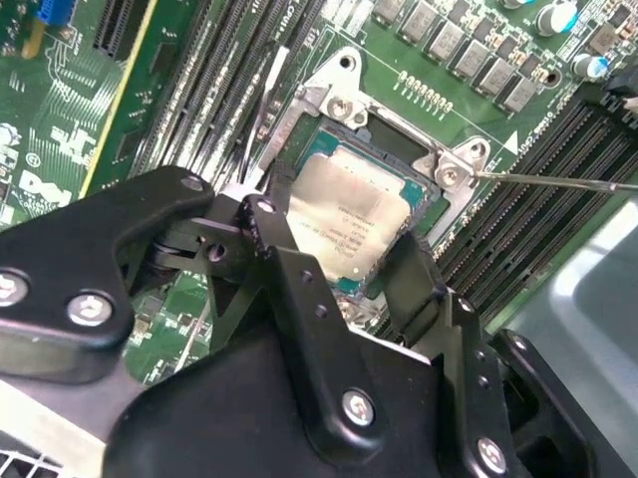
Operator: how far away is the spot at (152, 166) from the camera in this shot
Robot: 5.7 inches
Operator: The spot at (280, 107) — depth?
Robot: 5.4 inches
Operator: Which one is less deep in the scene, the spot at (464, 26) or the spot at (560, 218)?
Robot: the spot at (464, 26)
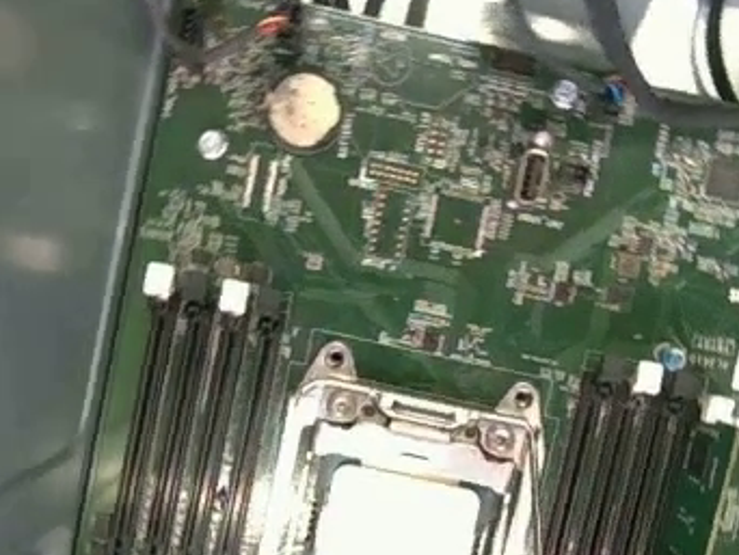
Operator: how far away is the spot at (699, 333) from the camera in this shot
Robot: 9.8 inches
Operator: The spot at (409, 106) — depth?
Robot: 9.9 inches
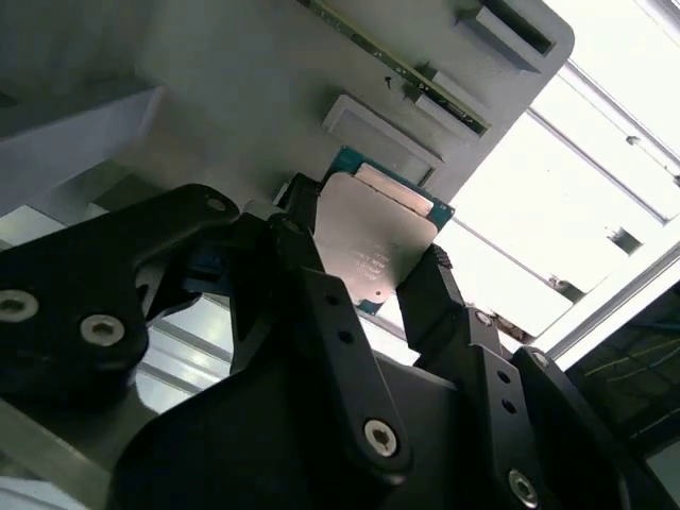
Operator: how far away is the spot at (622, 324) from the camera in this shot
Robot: 9.9 inches
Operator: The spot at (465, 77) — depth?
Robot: 7.2 inches
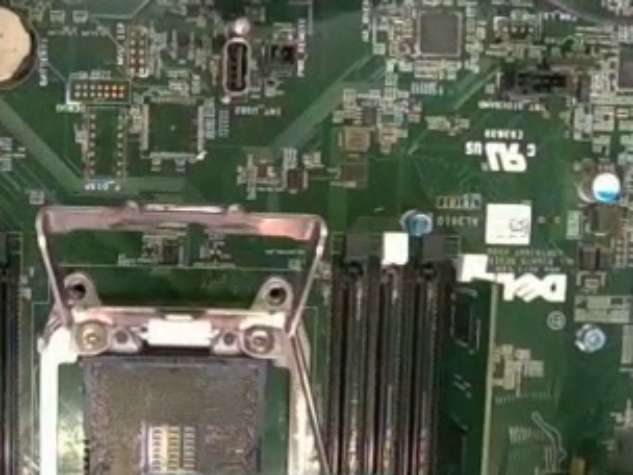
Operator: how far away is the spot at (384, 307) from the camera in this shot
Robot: 9.3 inches
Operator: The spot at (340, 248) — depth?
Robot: 9.3 inches
